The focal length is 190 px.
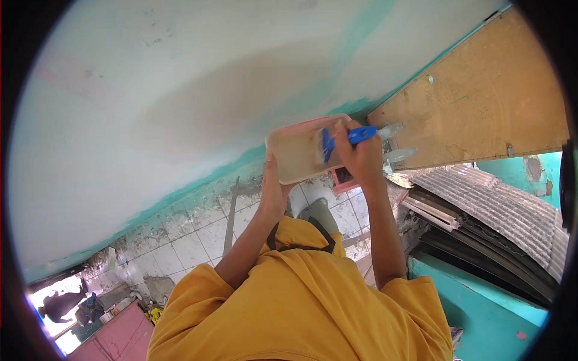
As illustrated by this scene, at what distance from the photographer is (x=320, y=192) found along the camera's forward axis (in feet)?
4.512

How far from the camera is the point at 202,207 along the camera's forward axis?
4.279 feet

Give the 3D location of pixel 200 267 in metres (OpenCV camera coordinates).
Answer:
(-0.191, 0.169, 0.326)

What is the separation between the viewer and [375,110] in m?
1.239

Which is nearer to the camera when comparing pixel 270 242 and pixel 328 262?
pixel 328 262

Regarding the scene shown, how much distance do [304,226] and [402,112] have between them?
3.127ft

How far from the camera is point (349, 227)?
1363 millimetres

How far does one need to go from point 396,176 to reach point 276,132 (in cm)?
140.3

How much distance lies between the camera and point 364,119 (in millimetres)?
1424

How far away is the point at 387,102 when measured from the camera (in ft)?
3.392

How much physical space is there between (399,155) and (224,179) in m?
1.147

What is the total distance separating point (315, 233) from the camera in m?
0.498

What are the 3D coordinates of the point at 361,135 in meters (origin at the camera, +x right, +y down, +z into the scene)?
(0.106, -0.079, 0.266)

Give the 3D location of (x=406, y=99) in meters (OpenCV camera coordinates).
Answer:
(0.669, -0.511, 0.851)

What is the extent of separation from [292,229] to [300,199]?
0.853 metres

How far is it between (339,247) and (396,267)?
189 millimetres

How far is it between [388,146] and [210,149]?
92.5 cm

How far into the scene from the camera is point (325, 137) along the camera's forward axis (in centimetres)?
35.7

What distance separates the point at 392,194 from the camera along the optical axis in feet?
4.632
